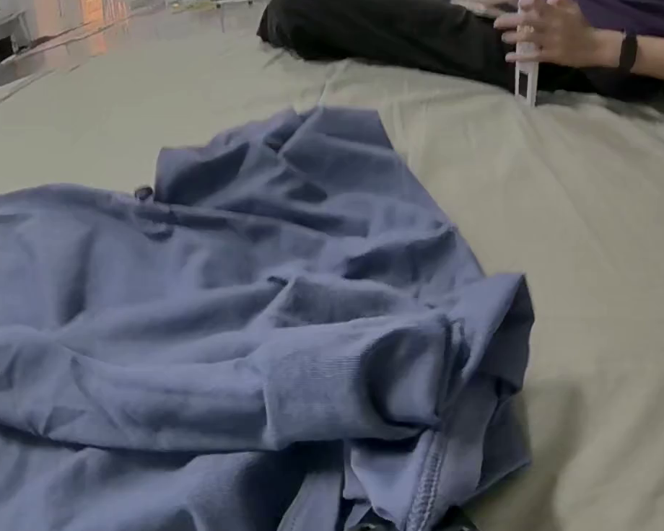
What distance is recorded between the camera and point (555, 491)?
13.7 cm

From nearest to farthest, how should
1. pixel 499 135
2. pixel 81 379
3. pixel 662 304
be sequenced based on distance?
pixel 81 379 → pixel 662 304 → pixel 499 135

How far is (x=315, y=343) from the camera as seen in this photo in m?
0.12

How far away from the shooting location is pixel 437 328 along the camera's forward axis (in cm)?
11.5

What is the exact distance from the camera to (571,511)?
0.13m

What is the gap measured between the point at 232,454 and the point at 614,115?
59.3cm

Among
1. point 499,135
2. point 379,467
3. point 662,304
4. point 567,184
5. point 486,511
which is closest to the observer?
point 379,467

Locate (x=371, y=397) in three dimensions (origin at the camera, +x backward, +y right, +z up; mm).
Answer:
(-114, 11, -38)

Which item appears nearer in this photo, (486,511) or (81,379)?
(486,511)

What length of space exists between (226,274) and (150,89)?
45.3 centimetres

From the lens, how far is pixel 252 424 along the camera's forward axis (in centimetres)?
13.2

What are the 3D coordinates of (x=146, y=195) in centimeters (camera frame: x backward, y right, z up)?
(-27.5, -13.2, 5.2)

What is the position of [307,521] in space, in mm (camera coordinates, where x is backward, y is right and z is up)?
(-121, -12, -85)

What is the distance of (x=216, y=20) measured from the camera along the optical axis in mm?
3949

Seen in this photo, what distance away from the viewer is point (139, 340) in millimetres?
191

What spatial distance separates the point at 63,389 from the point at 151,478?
0.07 meters

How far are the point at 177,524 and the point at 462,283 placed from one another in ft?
0.59

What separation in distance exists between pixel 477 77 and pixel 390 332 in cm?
52.6

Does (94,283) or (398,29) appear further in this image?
(398,29)

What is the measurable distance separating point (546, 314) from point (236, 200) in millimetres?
203

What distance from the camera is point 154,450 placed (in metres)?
0.15

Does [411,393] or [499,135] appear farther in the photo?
[499,135]

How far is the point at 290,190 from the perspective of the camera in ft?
0.88
